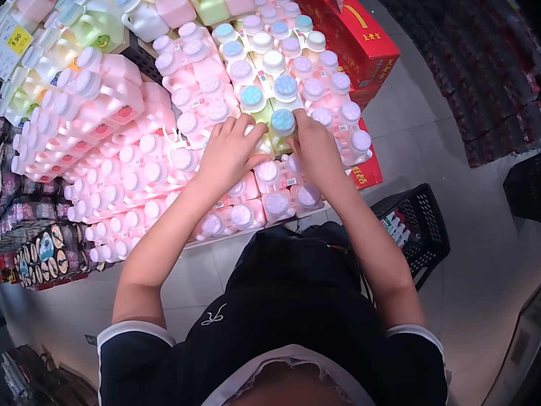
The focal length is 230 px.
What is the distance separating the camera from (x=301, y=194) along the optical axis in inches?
15.21

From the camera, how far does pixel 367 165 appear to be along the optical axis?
0.986 metres

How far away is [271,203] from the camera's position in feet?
1.288

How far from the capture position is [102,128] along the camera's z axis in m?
0.296

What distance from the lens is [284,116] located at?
339 mm

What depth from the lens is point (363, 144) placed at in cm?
37.2

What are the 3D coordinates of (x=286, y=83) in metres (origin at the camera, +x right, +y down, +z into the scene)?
(0.032, -0.196, 0.339)

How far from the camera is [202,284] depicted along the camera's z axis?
1435mm

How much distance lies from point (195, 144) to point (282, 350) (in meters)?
0.384

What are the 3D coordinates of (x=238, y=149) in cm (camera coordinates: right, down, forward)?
(-4.6, -7.8, 32.2)

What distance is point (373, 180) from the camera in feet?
3.275

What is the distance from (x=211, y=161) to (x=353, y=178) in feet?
2.669

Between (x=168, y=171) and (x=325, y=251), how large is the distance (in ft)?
1.131

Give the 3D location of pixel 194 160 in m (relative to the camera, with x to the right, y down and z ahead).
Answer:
(-0.130, -0.074, 0.370)

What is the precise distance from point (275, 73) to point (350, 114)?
6.05 inches

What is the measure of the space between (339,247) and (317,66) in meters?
0.376

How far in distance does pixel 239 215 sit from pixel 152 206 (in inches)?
7.42

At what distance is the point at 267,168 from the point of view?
391 mm
